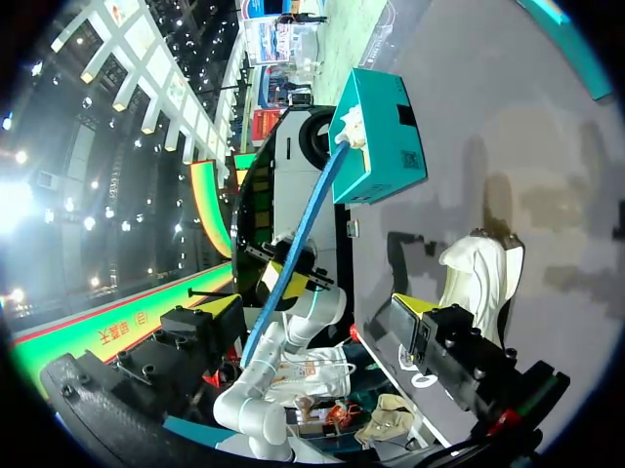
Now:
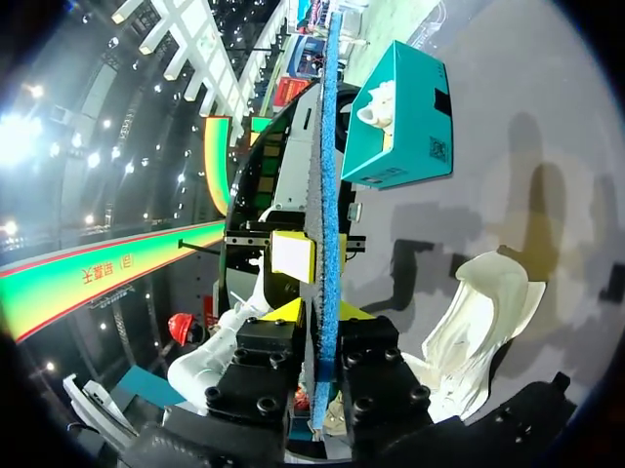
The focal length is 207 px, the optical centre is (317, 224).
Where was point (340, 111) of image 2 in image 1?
[318, 134]
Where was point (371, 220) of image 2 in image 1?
[368, 233]
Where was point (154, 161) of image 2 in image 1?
[148, 215]
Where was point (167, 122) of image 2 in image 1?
[153, 174]
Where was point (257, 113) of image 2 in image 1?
[238, 151]
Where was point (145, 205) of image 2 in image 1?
[148, 260]
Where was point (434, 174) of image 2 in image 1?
[412, 180]
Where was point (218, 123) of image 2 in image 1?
[202, 167]
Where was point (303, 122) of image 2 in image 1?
[285, 152]
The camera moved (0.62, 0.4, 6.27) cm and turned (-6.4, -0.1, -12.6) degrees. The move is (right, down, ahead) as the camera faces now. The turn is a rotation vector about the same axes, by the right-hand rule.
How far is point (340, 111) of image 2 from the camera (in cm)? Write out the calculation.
In image 1: (318, 134)
Lens distortion: too large to triangulate
Estimated depth ~ 263.5 cm
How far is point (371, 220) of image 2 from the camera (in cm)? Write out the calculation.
In image 1: (368, 233)
Lens distortion: small
Without the rotation = (368, 233) rotated by (6.4, 0.1, 12.6) degrees = (368, 221)
Shift in x = 368 - 371 = -3 px, too small to triangulate
Estimated depth ~ 71.6 cm
